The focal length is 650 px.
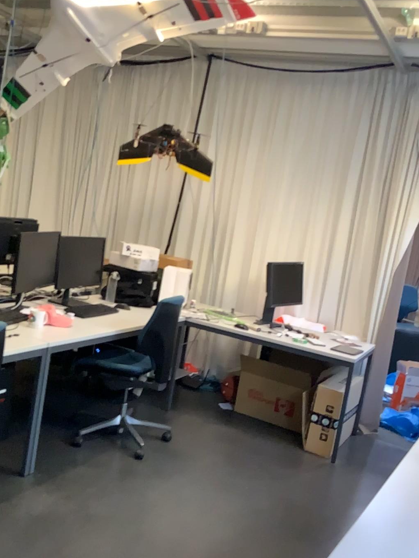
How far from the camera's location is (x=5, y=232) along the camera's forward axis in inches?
151

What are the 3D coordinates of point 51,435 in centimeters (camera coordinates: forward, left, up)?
(407, 99, -98)

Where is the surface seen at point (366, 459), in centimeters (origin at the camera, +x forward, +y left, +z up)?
(457, -109, -127)

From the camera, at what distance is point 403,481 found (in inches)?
90.2

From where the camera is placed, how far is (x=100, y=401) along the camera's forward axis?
480cm

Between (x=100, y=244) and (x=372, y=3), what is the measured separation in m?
2.41

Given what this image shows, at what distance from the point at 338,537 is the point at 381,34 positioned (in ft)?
10.6

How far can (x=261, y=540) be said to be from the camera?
315 centimetres

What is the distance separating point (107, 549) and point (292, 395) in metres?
2.35

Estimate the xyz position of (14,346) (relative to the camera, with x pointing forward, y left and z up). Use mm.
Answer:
(3321, 1001, -344)

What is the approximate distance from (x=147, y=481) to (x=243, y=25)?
2.97m

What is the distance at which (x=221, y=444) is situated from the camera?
4418 mm

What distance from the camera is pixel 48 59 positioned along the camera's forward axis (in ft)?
13.7

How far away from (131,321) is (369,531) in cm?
260

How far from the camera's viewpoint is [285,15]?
4716mm

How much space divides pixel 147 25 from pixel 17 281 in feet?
5.93

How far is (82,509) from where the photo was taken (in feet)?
10.4

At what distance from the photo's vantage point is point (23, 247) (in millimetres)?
3913
